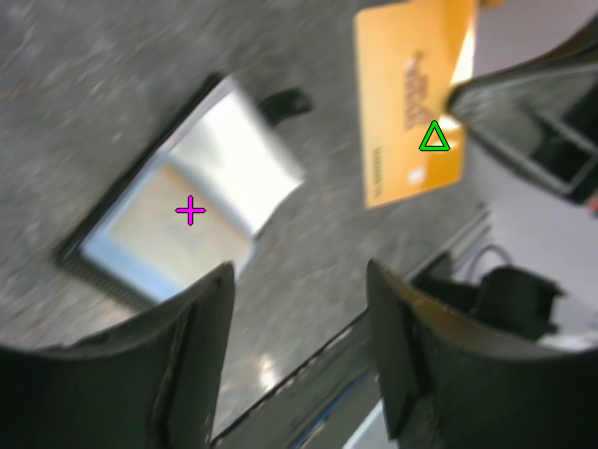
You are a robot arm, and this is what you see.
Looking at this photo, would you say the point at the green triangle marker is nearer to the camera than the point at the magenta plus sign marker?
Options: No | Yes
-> Yes
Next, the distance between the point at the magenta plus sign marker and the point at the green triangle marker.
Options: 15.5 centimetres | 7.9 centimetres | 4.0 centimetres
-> 15.5 centimetres
